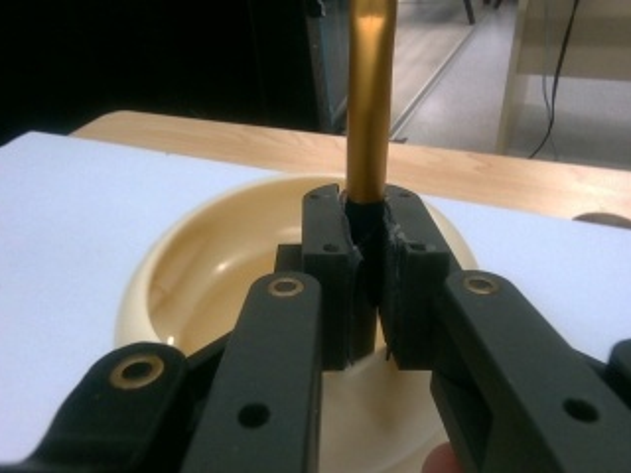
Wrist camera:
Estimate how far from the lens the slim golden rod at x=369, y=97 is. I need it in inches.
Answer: Approx. 3.6 in.
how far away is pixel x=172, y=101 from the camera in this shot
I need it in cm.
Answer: Approx. 139.9 cm.
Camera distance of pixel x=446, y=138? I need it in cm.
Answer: Approx. 173.7 cm.
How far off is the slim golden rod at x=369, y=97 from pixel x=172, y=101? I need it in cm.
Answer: Approx. 144.9 cm.
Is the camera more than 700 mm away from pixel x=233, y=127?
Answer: No.
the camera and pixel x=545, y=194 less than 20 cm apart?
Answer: No.
